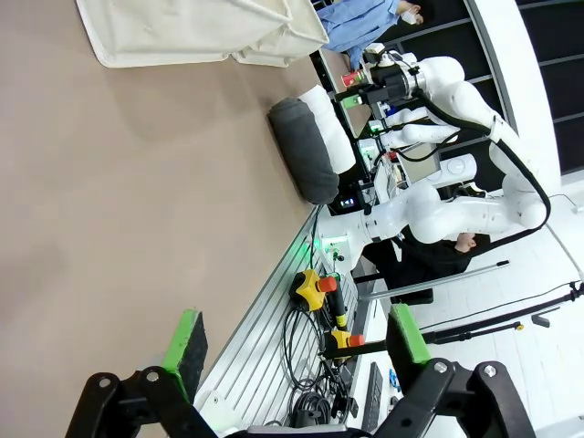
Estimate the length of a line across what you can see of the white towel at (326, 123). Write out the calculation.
Physical span ≈ 20.7 cm
Endpoints: (311, 90), (347, 169)
Span in the image = √((347 - 311)² + (169 - 90)²) = 87 px
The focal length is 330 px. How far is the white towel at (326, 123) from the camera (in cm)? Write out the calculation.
Distance = focal length · physical span / span in the image = 330 · 20.7 / 87 = 78.5 cm
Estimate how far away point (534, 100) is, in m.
3.173
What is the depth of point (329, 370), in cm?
83.7
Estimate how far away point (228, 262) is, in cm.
39.0
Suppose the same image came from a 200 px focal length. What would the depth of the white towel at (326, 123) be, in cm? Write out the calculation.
Distance = focal length · physical span / span in the image = 200 · 20.7 / 87 = 47.6 cm
